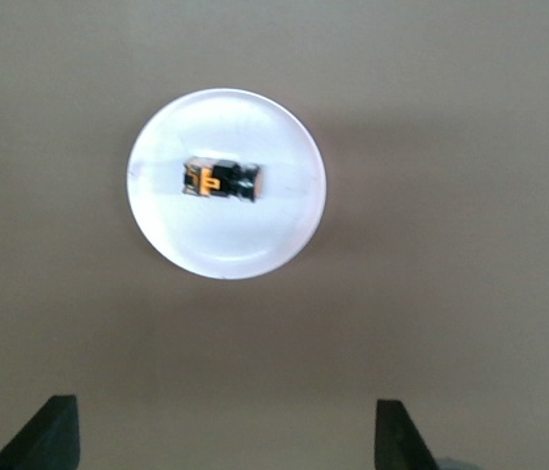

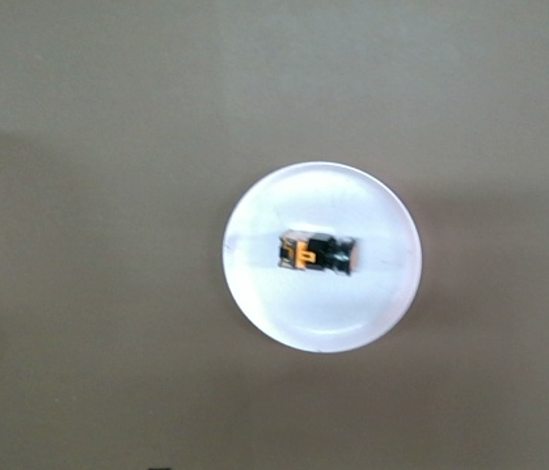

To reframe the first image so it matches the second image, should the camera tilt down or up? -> up
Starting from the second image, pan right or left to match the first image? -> right
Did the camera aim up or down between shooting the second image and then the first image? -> down
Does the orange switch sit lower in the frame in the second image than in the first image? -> yes
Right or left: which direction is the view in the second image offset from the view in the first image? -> left
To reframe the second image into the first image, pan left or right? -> right
